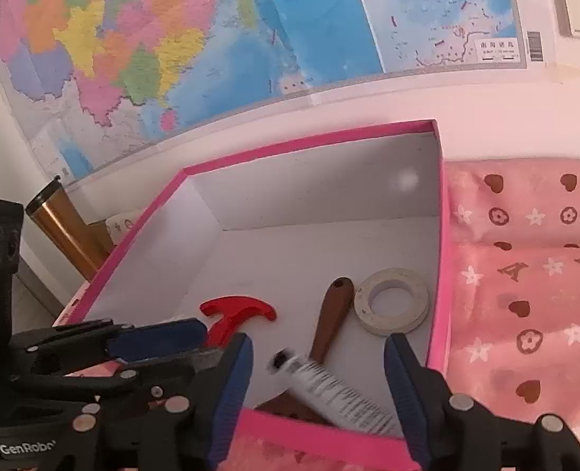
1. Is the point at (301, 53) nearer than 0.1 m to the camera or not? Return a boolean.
false
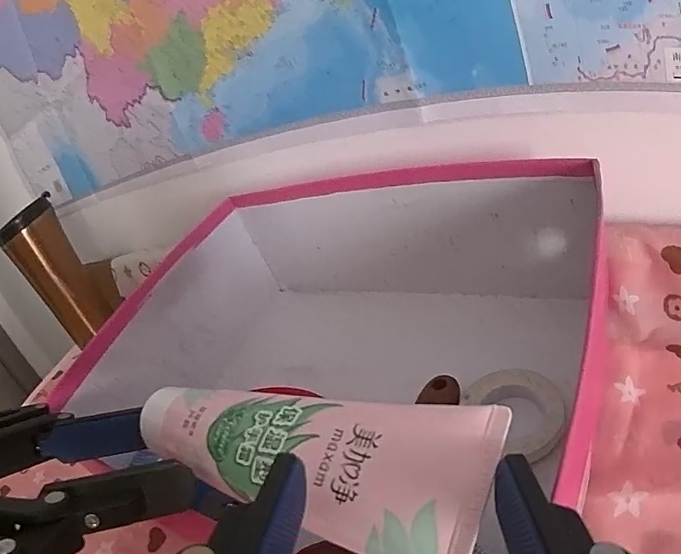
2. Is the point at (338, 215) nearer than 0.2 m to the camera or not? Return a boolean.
false
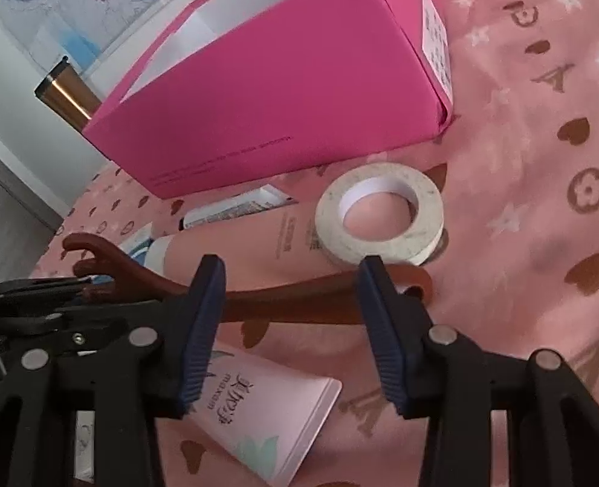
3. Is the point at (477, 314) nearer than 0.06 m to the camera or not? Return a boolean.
false
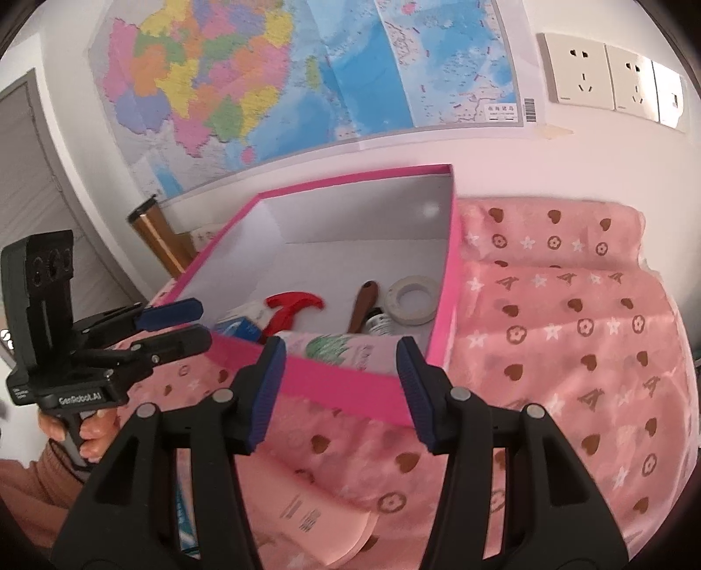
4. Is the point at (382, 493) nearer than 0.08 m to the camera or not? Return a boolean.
false
